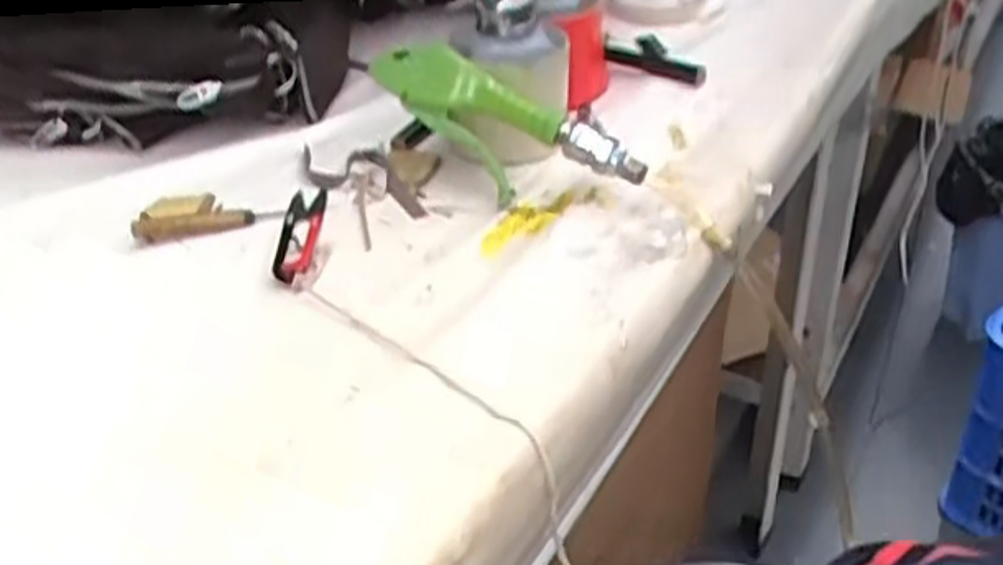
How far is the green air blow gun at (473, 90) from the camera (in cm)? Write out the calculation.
Edges: (397, 48), (640, 184)
Actual size ≈ 16.1 cm
Apparent size = √((640 − 397)² + (184 − 48)²) = 278 px
Focal length ≈ 980 px
Distance = focal length × actual size / apparent size = 980 × 16.1 / 278 = 56.8 cm
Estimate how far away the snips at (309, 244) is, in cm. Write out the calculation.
Edges: (303, 194), (281, 282)
Actual size ≈ 5.2 cm
Apparent size = √((303 − 281)² + (282 − 194)²) = 91 px
Distance = focal length × actual size / apparent size = 980 × 5.2 / 91 = 56.0 cm
